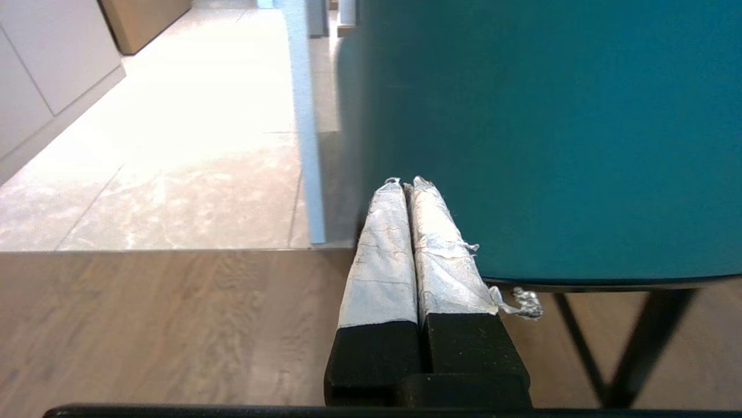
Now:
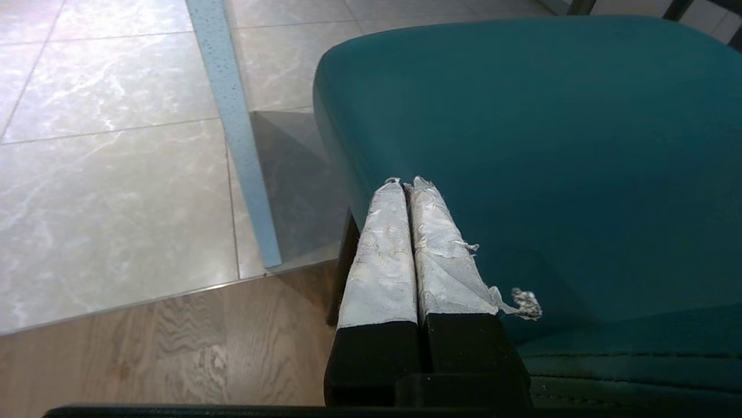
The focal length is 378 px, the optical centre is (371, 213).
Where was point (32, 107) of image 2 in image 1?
[175, 111]
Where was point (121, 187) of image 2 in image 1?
[219, 170]
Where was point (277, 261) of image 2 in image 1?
[321, 240]
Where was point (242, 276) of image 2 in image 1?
[291, 246]
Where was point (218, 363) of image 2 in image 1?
[255, 304]
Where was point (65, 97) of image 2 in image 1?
[198, 107]
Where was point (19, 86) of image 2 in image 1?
[172, 98]
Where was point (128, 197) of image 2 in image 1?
[223, 177]
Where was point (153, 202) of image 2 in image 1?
[239, 184]
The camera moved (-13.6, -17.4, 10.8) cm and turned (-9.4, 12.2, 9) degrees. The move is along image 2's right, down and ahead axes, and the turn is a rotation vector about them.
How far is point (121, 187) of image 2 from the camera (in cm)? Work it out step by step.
In image 1: (219, 170)
Lens distortion: small
Corrected for the turn = (219, 170) rotated by (9.4, -12.2, -9) degrees = (97, 131)
Disparity in y = 131 − 187 = -56 px
Pixels from centre = 131 − 213 = -82 px
Depth = (focal length × move down − pixels from centre × move ahead) ÷ disparity = (378 × (-17.4) − (-82) × 10.8) ÷ (-56) = (-6577.2 − (-885.6)) ÷ (-56) = -5691.6 ÷ (-56) = 101.6 cm
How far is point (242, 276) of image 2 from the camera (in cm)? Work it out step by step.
In image 1: (291, 246)
Lens distortion: small
Corrected for the turn = (291, 246) rotated by (9.4, -12.2, -9) degrees = (204, 204)
Disparity in y = 204 − 276 = -72 px
Pixels from centre = 204 − 213 = -9 px
Depth = (focal length × move down − pixels from centre × move ahead) ÷ disparity = (378 × (-17.4) − (-9) × 10.8) ÷ (-72) = (-6577.2 − (-97.2)) ÷ (-72) = -6480 ÷ (-72) = 90.0 cm
